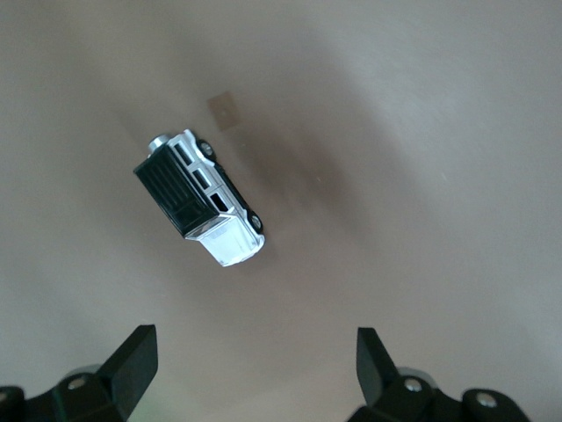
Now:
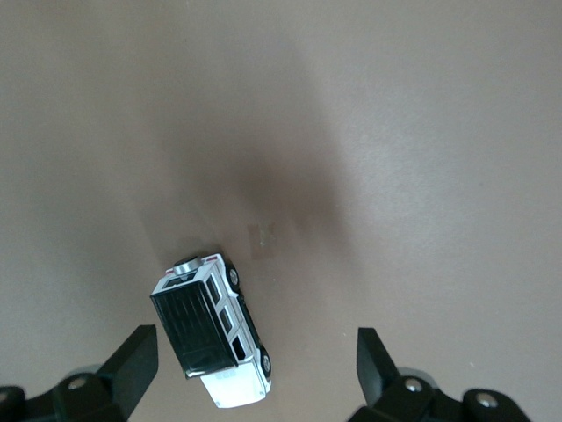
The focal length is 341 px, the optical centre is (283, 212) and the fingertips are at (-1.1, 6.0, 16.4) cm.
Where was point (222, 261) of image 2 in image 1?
[192, 135]
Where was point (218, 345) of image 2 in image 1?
[197, 198]
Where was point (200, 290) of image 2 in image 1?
[169, 153]
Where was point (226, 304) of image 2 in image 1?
[199, 167]
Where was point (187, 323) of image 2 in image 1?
[167, 185]
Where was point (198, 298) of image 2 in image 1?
[169, 161]
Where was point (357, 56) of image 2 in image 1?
out of view
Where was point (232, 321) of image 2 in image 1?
[208, 181]
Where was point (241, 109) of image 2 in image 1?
out of view
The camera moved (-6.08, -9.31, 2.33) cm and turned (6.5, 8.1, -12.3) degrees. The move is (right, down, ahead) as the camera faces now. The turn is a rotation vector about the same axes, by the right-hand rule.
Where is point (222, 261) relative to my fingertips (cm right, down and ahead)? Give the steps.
In image 1: (192, 135)
Lens distortion: small
With the camera's turn undone = (192, 135) rotated by (-6.5, -8.1, 12.3) degrees = (156, 149)
Shift in y = 149 - 261 = -112 px
Pixels from centre = 149 - 212 = -63 px
Depth = (focal length * move down - pixels from centre * move ahead) / shift = (341 * (-9.31) - (-63) * 2.33) / (-112) = (-3174.71 - (-146.79)) / (-112) = -3027.92 / (-112) = 27.0 cm
Right of the camera = (x - centre x) * depth / focal length = (222 - 283) * 27.0 / 341 = -4.8 cm
Down from the camera = (y - centre y) * depth / focal length = (261 - 212) * 27.0 / 341 = 3.9 cm
Offset = (right, down, depth) - fingertips = (-4.8, 3.9, 27.0) - (-1.1, 6.0, 16.4) = (-3.7, -2.1, 10.6) cm
Is that point where the fingertips would close? no
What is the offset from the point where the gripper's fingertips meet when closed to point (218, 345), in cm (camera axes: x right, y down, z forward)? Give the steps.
In image 1: (197, 198)
Lens distortion: small
With the camera's turn undone = (197, 198) rotated by (-6.5, -8.1, 12.3) degrees = (145, 213)
Shift in y = 213 - 345 = -132 px
Pixels from centre = 213 - 212 = 1 px
Depth = (focal length * move down - pixels from centre * move ahead) / shift = (341 * (-9.31) - 1 * 2.33) / (-132) = (-3174.71 - 2.33) / (-132) = -3177.04 / (-132) = 24.1 cm
Right of the camera = (x - centre x) * depth / focal length = (218 - 283) * 24.1 / 341 = -4.6 cm
Down from the camera = (y - centre y) * depth / focal length = (345 - 212) * 24.1 / 341 = 9.4 cm
Offset = (right, down, depth) - fingertips = (-4.6, 9.4, 24.1) - (-1.1, 6.0, 16.4) = (-3.5, 3.4, 7.7) cm
Is that point where the fingertips would close? no
